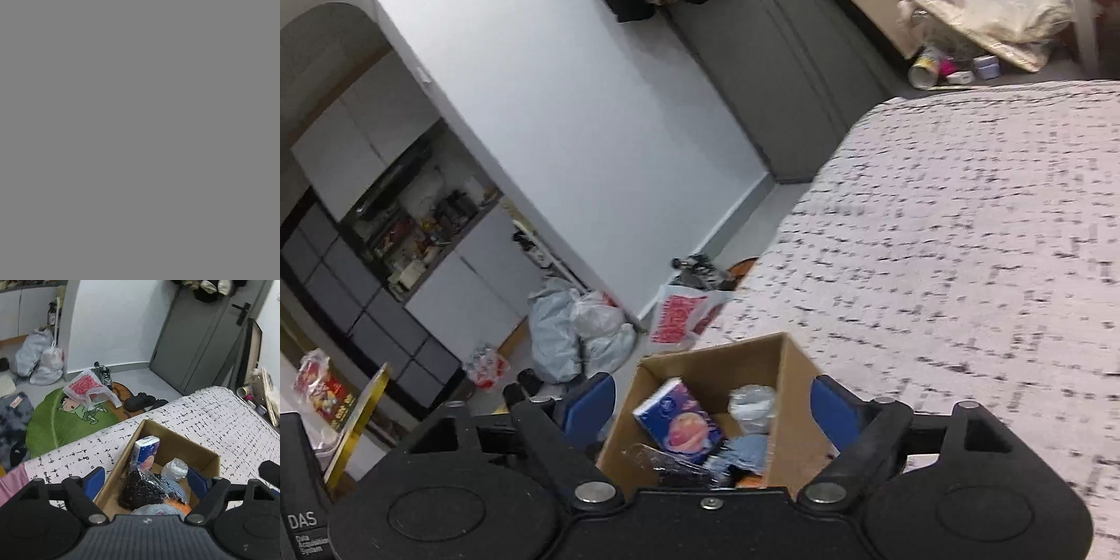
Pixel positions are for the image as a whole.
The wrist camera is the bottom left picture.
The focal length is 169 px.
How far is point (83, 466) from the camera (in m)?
0.278
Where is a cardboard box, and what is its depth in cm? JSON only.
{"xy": [171, 446], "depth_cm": 29.7}
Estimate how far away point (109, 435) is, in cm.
34.3
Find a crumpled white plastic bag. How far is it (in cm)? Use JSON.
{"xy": [174, 470], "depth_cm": 29.1}
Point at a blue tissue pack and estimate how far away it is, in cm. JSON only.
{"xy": [146, 448], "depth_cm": 25.8}
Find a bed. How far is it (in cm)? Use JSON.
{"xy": [227, 419], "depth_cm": 54.6}
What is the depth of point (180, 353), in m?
1.399
